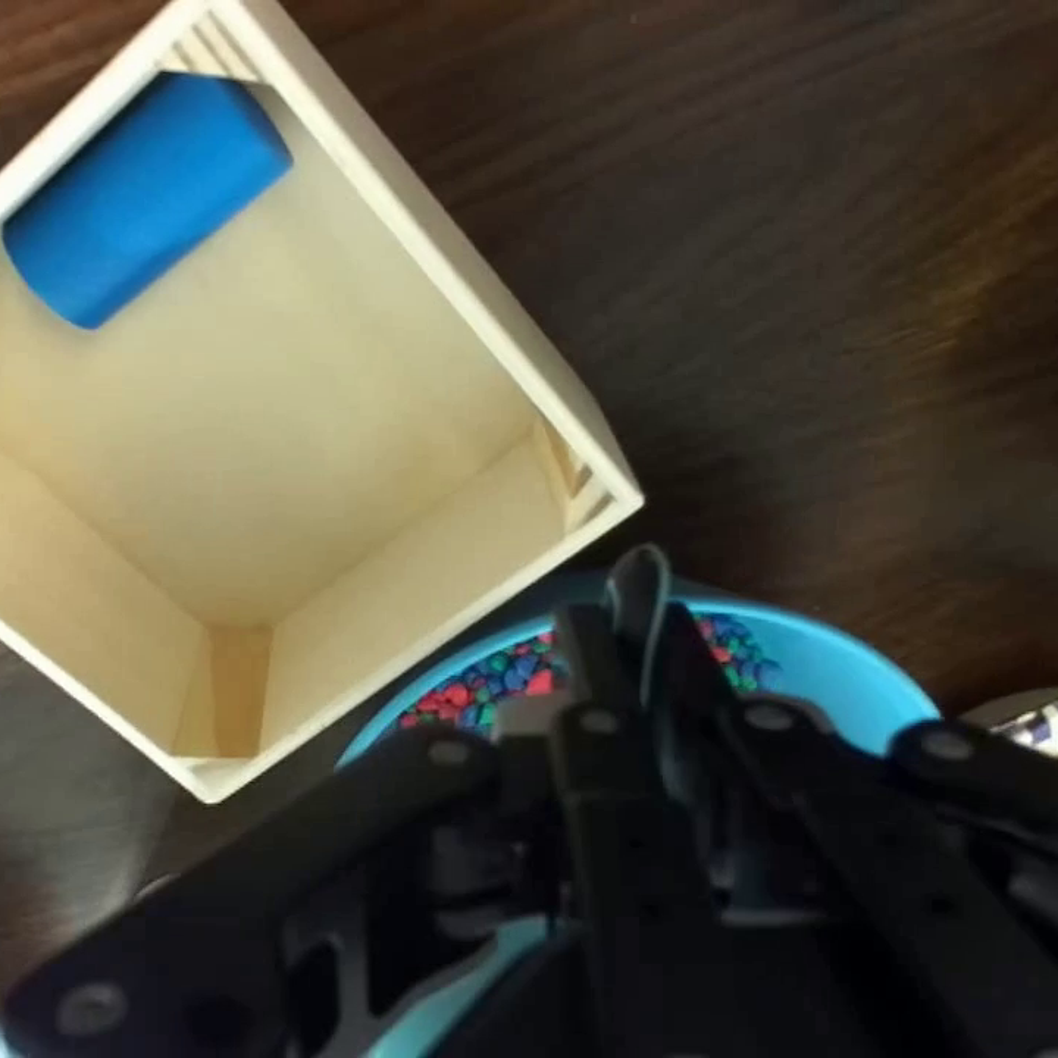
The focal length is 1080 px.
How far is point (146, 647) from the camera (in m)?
0.287
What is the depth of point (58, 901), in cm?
38.2
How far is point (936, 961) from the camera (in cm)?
8.1
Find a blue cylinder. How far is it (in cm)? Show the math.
Pixel: (150, 197)
Edges: (28, 286), (255, 97)
Size in the image = √((255 - 28)² + (286 - 97)²) = 295 px
Actual size ≈ 6.5 cm
Distance = focal length · actual size / size in the image = 1080 · 6.5 / 295 = 23.8 cm
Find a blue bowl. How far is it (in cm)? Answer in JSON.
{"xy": [854, 676], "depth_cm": 27.5}
